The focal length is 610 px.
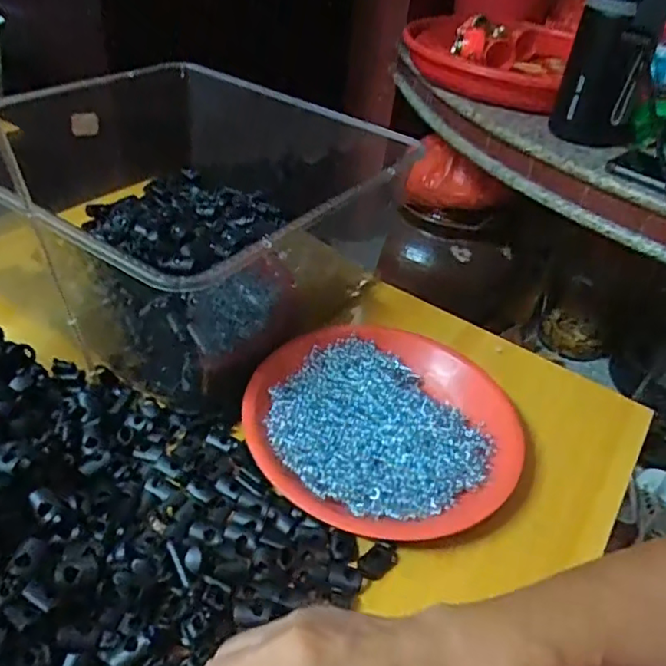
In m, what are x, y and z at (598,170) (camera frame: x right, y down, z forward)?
(0.307, -0.188, 0.697)

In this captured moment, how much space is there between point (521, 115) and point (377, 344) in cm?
48.2

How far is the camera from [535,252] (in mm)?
1178

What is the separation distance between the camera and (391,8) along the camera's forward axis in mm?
796

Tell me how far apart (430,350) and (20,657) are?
1.103 feet

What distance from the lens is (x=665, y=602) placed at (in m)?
0.28

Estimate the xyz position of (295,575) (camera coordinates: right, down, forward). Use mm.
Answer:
(-21, 140, 350)

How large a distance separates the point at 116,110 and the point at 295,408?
16.65 inches

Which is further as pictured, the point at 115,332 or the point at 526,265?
the point at 526,265

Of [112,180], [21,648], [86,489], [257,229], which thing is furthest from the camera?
[112,180]

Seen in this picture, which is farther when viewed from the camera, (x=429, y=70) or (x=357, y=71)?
(x=357, y=71)

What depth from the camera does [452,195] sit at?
3.409 feet

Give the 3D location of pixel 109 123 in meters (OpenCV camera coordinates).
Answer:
(-0.247, -0.231, 0.672)

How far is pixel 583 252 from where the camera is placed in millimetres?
1167

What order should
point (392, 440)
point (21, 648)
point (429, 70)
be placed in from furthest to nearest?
point (429, 70)
point (392, 440)
point (21, 648)

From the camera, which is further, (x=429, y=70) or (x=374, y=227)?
(x=374, y=227)

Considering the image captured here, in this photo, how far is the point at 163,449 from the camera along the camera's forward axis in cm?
41.2

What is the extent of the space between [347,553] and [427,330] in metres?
0.27

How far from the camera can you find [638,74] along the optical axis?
692 millimetres

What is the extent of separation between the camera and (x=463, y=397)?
0.46 metres

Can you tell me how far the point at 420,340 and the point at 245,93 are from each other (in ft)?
1.09

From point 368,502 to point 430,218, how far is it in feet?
2.59

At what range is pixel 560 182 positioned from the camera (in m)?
0.71
